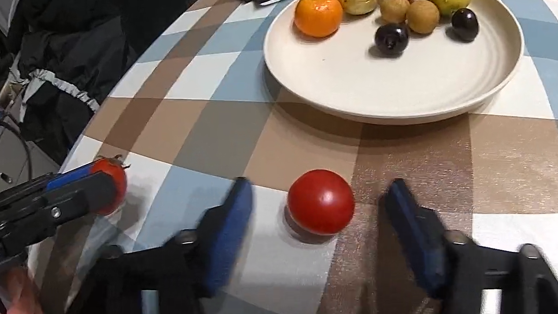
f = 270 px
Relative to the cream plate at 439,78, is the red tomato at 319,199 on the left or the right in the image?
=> left
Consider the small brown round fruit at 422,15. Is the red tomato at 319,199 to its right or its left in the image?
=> left
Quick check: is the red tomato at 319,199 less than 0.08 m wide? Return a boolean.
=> True
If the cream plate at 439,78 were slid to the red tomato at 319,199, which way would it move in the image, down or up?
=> down
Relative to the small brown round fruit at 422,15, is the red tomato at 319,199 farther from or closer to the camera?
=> closer
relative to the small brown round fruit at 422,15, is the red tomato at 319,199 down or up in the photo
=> down
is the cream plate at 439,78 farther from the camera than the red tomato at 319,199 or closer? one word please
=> farther
